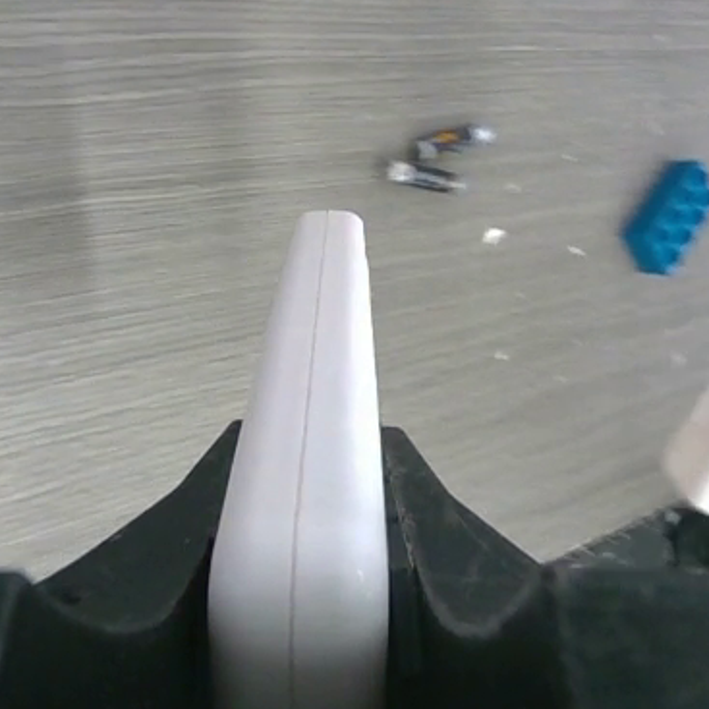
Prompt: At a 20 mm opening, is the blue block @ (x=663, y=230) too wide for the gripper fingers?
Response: yes

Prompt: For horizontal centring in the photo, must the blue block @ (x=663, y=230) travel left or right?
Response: left

